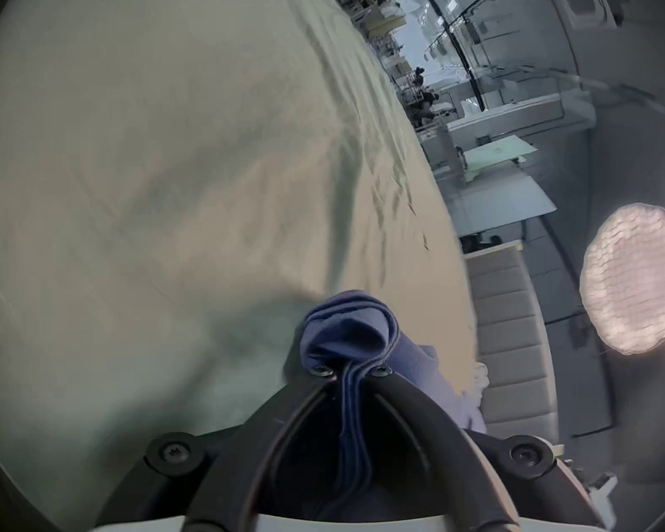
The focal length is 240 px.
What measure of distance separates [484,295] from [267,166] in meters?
1.29

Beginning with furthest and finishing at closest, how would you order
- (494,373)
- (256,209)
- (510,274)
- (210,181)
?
1. (510,274)
2. (494,373)
3. (256,209)
4. (210,181)

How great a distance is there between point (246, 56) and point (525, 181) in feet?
13.31

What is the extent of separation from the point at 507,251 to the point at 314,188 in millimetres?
1422

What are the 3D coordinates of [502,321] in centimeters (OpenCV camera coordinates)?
(80.7, 28.4, 95.2)

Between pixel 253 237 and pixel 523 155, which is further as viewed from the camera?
pixel 523 155

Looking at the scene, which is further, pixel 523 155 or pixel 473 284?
pixel 523 155

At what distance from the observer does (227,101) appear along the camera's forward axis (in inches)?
5.00

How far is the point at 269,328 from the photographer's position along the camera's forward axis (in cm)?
12.7

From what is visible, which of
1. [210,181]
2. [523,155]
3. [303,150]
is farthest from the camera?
[523,155]

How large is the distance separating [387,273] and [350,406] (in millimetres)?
196

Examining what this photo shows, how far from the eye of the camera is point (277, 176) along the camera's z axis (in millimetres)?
155

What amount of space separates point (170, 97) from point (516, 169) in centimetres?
453.4

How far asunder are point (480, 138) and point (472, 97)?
72.50 inches

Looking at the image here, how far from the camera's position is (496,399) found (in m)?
0.76

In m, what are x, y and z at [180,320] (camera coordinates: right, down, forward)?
(-0.065, 0.024, 0.090)

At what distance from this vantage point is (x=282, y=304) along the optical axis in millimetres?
138

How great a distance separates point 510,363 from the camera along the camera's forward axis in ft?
2.67

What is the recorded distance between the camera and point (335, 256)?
0.19m

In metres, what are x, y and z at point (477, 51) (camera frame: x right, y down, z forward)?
(3.837, -5.814, 3.959)

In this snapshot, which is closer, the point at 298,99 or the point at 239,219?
the point at 239,219

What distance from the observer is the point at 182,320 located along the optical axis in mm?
91

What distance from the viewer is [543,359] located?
2.379 feet
